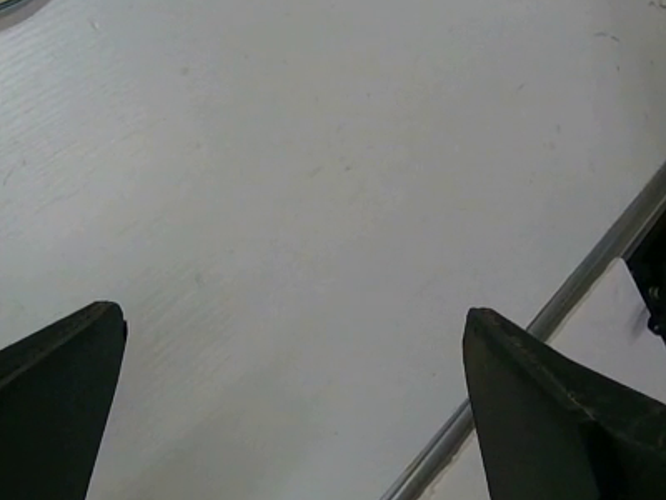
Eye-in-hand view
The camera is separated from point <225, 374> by fifteen inches.
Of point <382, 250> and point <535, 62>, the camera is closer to point <382, 250>.
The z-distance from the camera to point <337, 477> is seventeen inches.
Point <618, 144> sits twenty-three inches from the camera.
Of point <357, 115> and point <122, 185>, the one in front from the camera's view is point <122, 185>.
